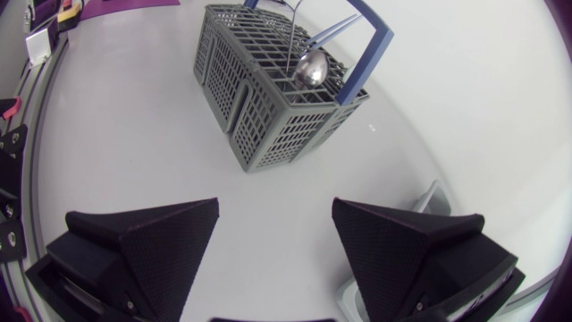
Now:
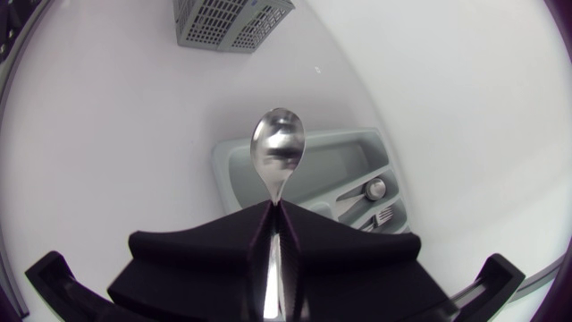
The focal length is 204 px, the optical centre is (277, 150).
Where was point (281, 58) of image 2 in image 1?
[343, 134]
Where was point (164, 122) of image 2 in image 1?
[279, 281]
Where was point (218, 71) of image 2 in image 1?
[301, 191]
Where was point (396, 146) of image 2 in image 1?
[443, 172]
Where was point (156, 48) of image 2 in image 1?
[224, 188]
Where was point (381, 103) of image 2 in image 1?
[424, 133]
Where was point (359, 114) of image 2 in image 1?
[413, 158]
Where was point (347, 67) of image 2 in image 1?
[387, 104]
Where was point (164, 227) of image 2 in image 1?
out of view
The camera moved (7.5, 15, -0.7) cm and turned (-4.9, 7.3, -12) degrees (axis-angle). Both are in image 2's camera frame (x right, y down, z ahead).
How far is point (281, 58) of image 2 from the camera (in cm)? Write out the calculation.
Match in image 1: (343, 134)
Lens distortion: too large to triangulate
Estimated depth: about 39.2 cm
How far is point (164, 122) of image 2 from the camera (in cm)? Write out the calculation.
Match in image 1: (279, 281)
Lens distortion: too large to triangulate
Estimated depth: about 20.0 cm
